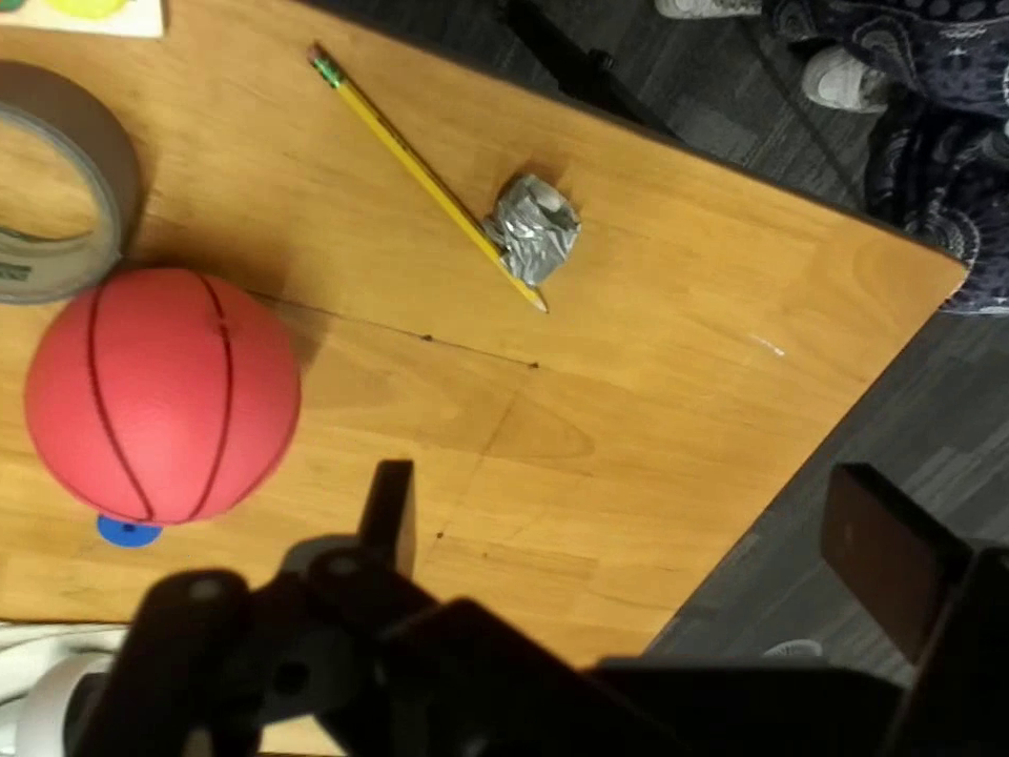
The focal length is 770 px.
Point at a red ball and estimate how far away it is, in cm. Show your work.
Position in the image: (163, 382)
Opposite edges: (162, 269), (162, 524)
Size in the image = 524 - 269 = 255 px
True size ≈ 11.4 cm
Depth = focal length · true size / size in the image = 770 · 11.4 / 255 = 34.4 cm
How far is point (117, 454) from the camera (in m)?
0.32
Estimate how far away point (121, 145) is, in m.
0.34
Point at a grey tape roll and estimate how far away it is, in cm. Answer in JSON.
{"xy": [8, 266], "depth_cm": 34.9}
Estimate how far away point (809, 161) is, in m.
1.28
